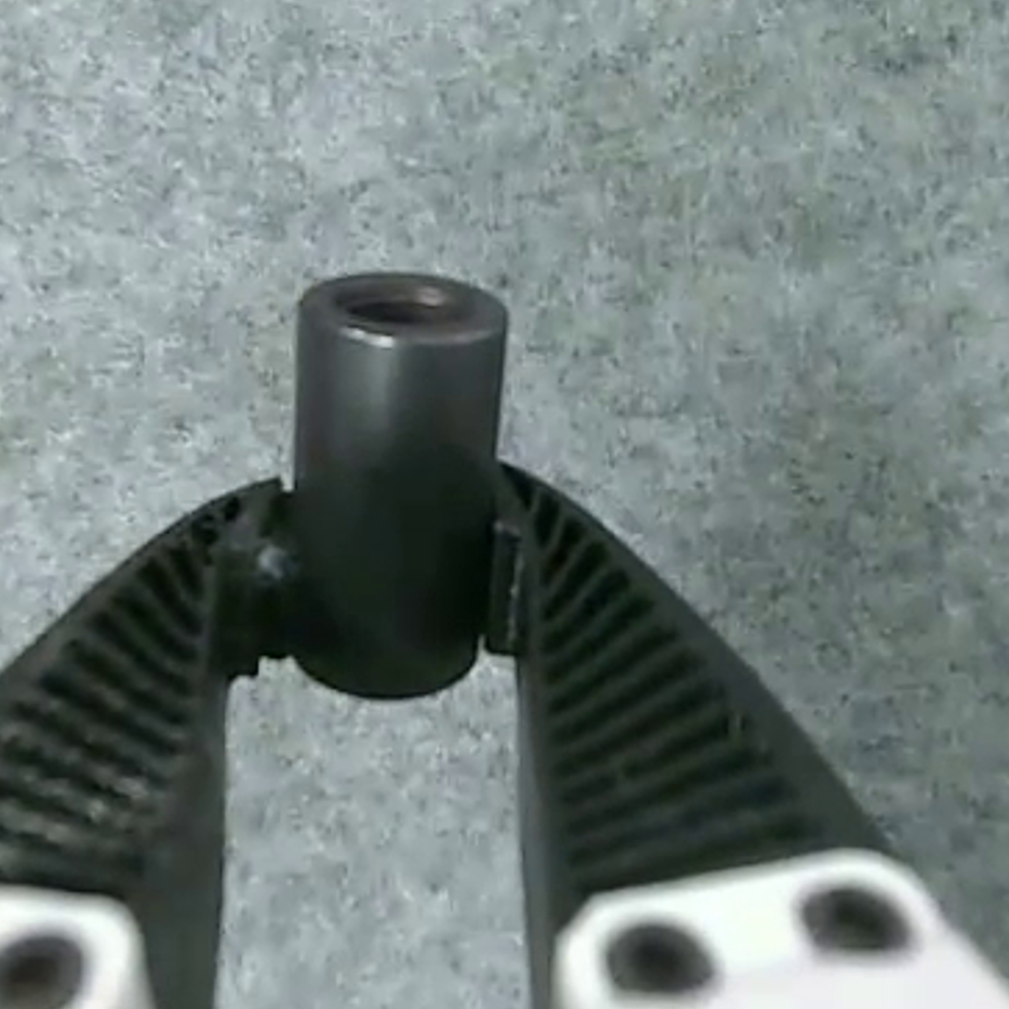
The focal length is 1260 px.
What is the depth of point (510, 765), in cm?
16.5
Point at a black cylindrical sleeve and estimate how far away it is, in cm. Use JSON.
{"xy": [401, 384], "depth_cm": 11.0}
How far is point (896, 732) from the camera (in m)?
0.162
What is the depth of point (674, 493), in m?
0.167
